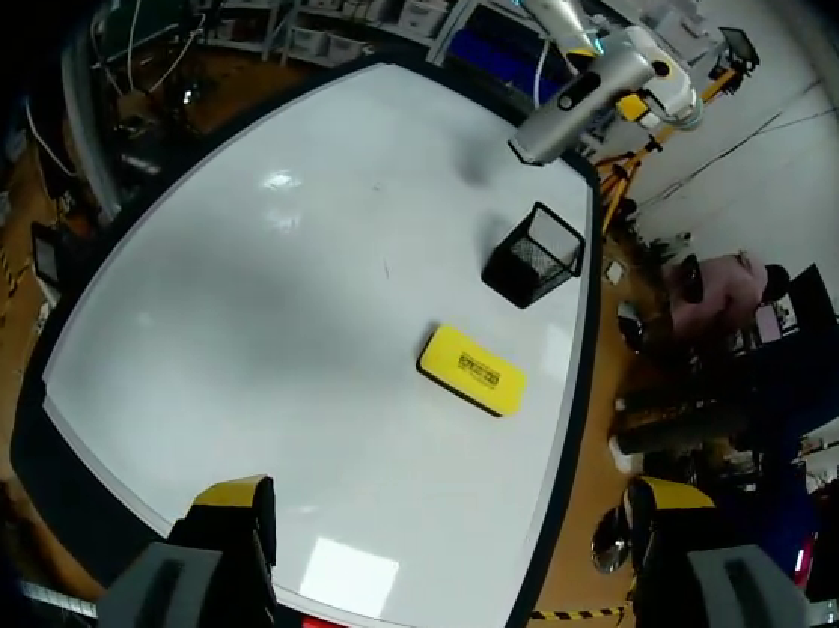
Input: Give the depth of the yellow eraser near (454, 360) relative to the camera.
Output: It's about 30.1 centimeters away.
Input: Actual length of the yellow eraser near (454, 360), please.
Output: About 11.0 centimeters.
